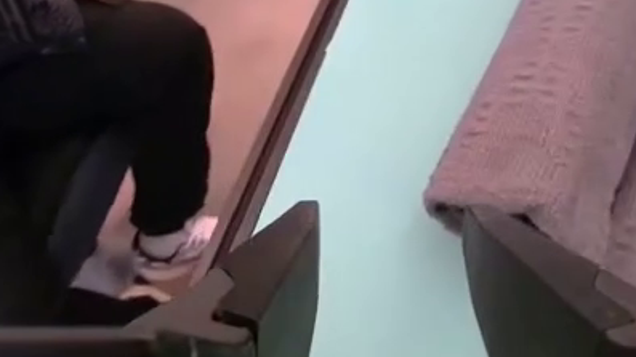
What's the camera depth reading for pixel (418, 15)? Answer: 27.3 cm
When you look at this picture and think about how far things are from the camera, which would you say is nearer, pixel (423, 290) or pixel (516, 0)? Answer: pixel (423, 290)
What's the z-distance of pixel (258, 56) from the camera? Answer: 148.1 cm
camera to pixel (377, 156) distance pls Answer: 23.6 cm
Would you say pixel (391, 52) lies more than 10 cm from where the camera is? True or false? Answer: true
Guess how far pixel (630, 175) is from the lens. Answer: 20.2 cm
